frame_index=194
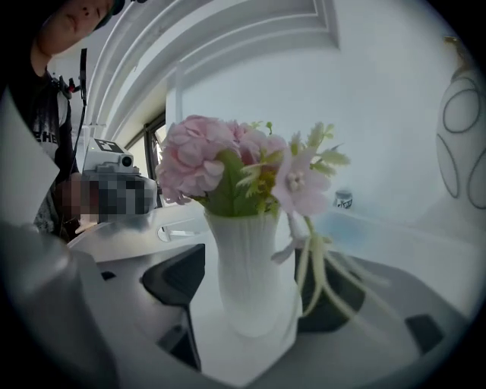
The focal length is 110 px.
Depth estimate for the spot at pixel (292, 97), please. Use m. 0.371
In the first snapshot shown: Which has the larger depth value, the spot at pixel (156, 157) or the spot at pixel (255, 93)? spot at pixel (156, 157)
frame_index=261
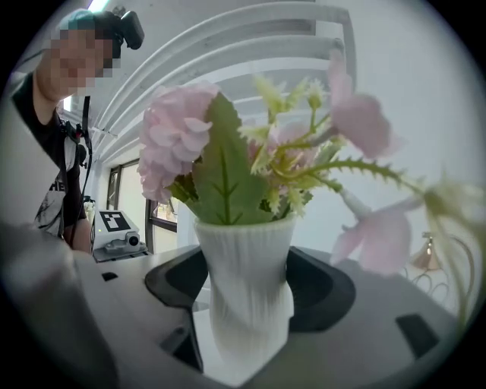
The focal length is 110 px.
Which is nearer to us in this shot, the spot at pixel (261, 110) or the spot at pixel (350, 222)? spot at pixel (350, 222)
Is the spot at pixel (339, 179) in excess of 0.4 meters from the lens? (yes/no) Yes.
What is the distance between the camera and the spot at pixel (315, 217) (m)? 0.499
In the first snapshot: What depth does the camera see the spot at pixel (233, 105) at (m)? 0.468
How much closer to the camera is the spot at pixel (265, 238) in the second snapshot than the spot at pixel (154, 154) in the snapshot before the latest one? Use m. 1.178
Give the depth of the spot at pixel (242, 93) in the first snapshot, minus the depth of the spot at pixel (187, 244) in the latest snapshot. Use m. -0.219
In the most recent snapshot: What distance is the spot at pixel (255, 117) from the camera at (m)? 0.652
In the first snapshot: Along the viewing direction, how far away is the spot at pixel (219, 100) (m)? 0.486
